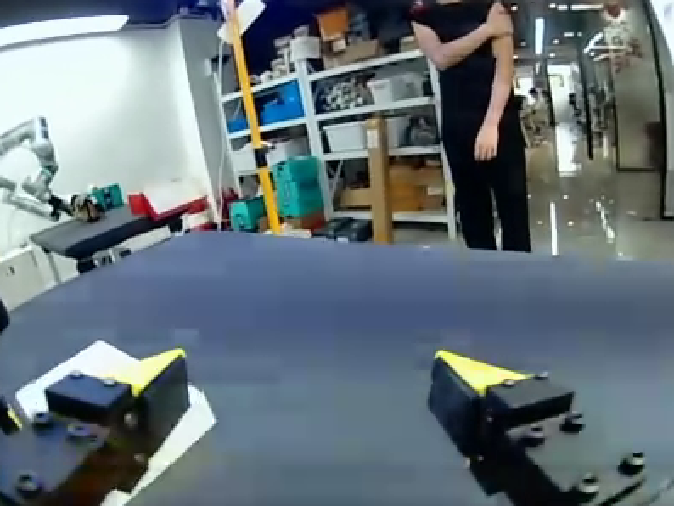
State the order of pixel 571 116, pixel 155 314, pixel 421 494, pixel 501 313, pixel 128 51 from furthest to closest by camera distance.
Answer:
pixel 571 116 > pixel 128 51 > pixel 155 314 > pixel 501 313 > pixel 421 494

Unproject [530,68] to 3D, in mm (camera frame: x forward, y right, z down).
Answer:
(4127, 2906, -2578)

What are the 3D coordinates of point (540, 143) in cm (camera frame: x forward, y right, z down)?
(471.3, 322.3, -161.1)

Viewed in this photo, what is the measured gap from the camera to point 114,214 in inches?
64.35

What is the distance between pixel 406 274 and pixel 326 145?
2.727 m

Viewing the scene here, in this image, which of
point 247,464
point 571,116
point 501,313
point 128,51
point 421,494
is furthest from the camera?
point 571,116

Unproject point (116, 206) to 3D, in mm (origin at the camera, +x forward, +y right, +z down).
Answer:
(1966, -1420, -279)

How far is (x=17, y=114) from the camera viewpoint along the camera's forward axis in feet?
6.476

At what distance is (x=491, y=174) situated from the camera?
1.342 m

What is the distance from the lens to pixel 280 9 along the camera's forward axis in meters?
3.209

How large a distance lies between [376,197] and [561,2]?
11.404 feet

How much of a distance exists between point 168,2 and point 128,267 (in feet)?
12.492

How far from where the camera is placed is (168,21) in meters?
3.038

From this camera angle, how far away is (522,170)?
1.287 m

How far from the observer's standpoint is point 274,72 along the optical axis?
311.8cm

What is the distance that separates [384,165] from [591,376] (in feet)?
8.111

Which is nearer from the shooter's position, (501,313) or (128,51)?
(501,313)

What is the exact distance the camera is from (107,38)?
8.392 feet

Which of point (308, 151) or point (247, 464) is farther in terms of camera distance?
point (308, 151)

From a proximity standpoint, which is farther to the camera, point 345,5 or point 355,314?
point 345,5

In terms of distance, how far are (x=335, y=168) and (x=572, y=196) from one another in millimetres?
2563

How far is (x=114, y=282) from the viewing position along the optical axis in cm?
68.3

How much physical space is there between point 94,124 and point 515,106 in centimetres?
342.1
